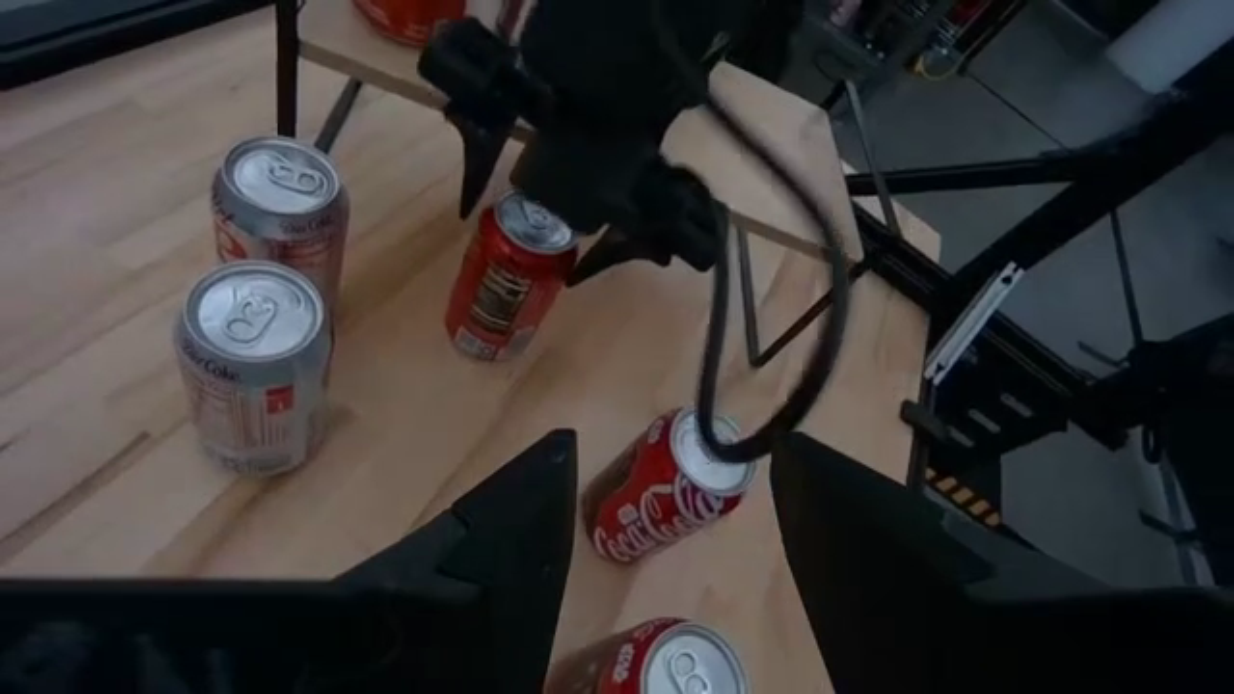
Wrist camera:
Input: Is the red Coca-Cola can seen at (666,490) small enough across to fit a 1.6 inches opening?
Output: nope
